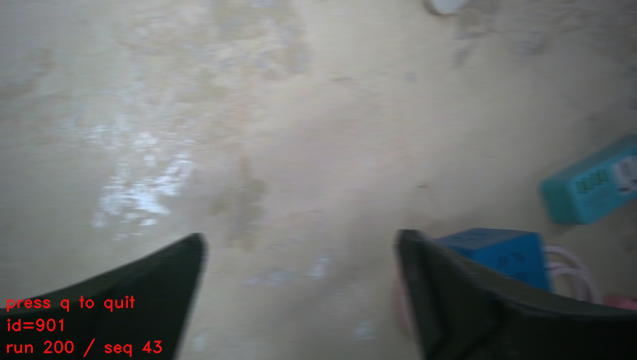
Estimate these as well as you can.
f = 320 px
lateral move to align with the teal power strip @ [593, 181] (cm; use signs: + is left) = -27.4
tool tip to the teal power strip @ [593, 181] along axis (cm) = 12.9
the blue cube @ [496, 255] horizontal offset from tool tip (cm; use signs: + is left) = -12.1
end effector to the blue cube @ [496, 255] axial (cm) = 2.3
